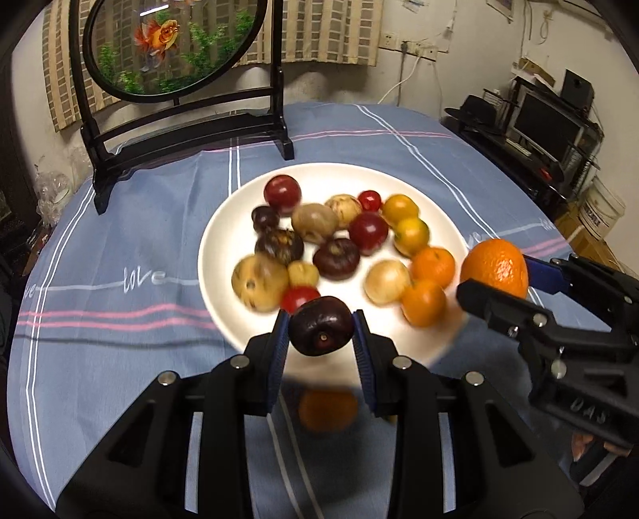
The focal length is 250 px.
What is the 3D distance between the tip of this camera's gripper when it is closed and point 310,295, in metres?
0.05

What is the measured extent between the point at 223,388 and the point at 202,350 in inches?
4.86

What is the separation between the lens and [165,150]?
333mm

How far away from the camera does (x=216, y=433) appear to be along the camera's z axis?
0.149 feet

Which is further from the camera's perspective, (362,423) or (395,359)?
(362,423)

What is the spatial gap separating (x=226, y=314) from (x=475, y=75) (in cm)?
158.2

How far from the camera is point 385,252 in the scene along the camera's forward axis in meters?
0.24

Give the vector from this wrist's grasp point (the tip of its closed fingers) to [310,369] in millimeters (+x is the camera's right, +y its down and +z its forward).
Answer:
(-5, 43, 21)

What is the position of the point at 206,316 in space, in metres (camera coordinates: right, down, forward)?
(-0.096, 0.054, 0.189)

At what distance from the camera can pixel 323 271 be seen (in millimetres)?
210

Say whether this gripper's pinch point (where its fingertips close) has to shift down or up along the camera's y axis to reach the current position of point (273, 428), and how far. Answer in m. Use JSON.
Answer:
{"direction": "down", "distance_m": 0.088}

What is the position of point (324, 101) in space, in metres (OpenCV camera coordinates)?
(0.023, -0.674, 0.941)

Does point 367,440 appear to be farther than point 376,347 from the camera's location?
Yes

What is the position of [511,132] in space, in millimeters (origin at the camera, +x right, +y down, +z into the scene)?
(1176, -740, 1019)

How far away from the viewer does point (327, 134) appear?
1.361ft

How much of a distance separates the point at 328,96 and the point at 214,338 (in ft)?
3.53

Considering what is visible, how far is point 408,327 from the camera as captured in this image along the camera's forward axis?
0.19 meters

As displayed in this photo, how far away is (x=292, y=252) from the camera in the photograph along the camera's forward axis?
0.683ft

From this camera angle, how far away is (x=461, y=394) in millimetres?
59

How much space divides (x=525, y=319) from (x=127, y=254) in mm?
338

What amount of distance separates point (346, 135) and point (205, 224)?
301mm

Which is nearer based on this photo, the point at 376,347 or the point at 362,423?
the point at 376,347

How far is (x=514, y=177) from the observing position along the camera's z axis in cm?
74.7

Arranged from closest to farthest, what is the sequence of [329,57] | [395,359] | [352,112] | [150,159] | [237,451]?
[237,451] < [395,359] < [150,159] < [352,112] < [329,57]

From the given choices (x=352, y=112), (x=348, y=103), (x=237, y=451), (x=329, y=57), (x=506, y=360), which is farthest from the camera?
(x=348, y=103)

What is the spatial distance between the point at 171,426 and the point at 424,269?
20.3 cm

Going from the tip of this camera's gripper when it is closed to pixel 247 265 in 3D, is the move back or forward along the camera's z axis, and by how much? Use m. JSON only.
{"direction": "forward", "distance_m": 0.044}
